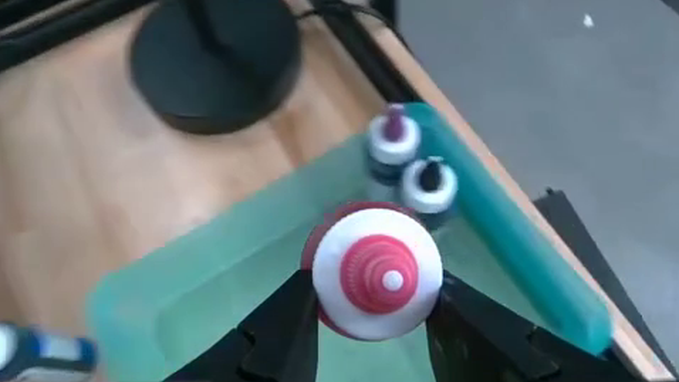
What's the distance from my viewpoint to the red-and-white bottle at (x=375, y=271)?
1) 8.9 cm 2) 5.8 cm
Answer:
1
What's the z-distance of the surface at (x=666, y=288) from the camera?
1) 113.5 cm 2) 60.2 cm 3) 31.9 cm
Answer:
1
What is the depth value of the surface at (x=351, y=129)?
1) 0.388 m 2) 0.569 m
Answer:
1
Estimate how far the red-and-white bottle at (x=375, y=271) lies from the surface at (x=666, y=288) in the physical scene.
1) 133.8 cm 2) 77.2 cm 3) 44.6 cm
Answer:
1
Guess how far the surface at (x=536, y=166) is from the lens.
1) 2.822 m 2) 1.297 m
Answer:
2
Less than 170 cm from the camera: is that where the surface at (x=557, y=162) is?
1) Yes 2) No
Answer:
1
